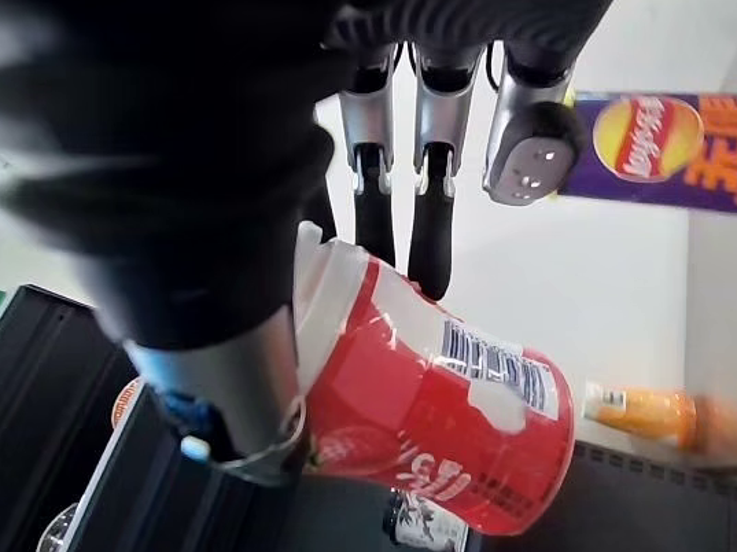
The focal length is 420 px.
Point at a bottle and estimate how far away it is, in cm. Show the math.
Pixel: (434, 409)
Edges: (368, 480), (450, 315)
Span in the image = √((450 - 368)² + (480 - 315)²) = 184 px
Real span ≈ 4.6 cm
Depth = focal length · real span / span in the image = 420 · 4.6 / 184 = 10.5 cm
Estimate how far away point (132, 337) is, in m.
0.066
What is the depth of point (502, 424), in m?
0.108
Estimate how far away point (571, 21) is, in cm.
7.9
